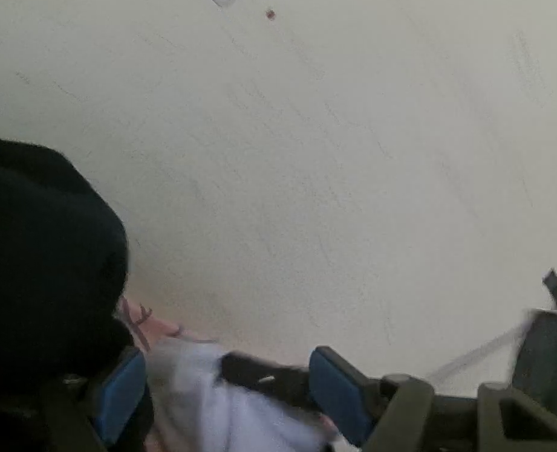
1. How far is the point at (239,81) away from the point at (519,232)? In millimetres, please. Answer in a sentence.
A straight line from the point at (239,81) to the point at (519,232) would be 290 millimetres long.
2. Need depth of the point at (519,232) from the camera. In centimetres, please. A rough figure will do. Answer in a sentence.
From the viewpoint of this photo, the point at (519,232) is 38 centimetres away.
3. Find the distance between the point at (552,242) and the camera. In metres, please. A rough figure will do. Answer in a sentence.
From where the picture was taken, the point at (552,242) is about 0.40 metres away.
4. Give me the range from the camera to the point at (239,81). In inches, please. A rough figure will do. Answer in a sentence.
The estimated depth of the point at (239,81) from the camera is 10 inches.
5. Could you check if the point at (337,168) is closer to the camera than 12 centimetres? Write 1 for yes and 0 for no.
0
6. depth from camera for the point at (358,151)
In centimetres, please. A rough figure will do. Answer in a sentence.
Measured from the camera, the point at (358,151) is 30 centimetres away.
